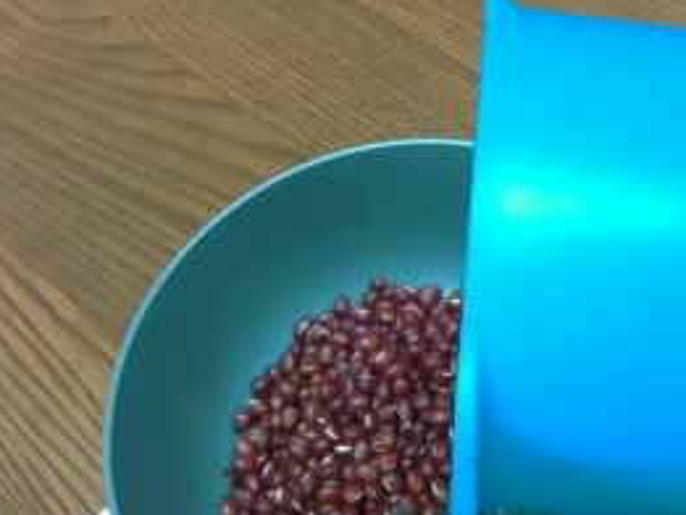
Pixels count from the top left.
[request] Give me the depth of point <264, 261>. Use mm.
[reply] Approx. 284 millimeters
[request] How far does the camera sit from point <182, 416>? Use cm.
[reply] Approx. 27.0 centimeters
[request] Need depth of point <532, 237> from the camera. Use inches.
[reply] Approx. 3.2 inches
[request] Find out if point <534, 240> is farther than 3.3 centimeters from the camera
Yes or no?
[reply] Yes
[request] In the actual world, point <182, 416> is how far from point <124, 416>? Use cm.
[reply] Approx. 2.9 centimeters
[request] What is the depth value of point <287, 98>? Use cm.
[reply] Approx. 42.4 centimeters
